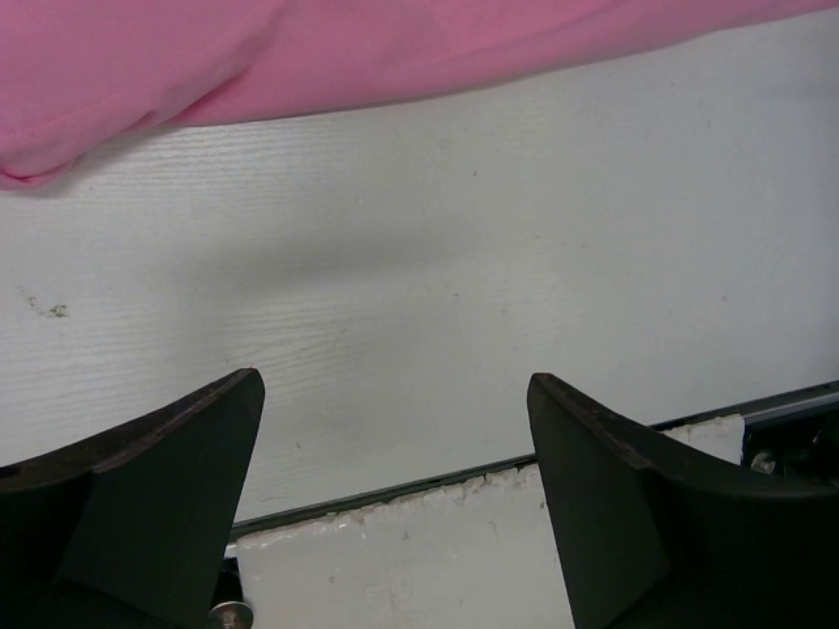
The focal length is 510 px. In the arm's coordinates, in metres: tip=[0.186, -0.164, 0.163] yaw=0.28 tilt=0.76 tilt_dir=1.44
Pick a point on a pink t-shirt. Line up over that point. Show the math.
Pink t-shirt: at (95, 71)
Spot straight below the gripper: (308, 303)
Error right in the image ≈ -0.094 m
Error up in the image ≈ 0.112 m
Image right, in the arm's axes = (cos(yaw), sin(yaw)) = (cos(0.28), sin(0.28)) = (0.961, 0.276)
Image up, in the arm's axes = (-sin(yaw), cos(yaw)) = (-0.276, 0.961)
Move = error right × image right + error up × image up = -0.094 × (0.961, 0.276) + 0.112 × (-0.276, 0.961) = (-0.121, 0.082) m
Target = tip + move = (0.186, -0.164) + (-0.121, 0.082) = (0.065, -0.082) m
Length of the move = √((-0.121)² + 0.082²) = 0.146 m
Lined up before the move (within 0.02 m)? 0.146 ≥ 0.02, so no
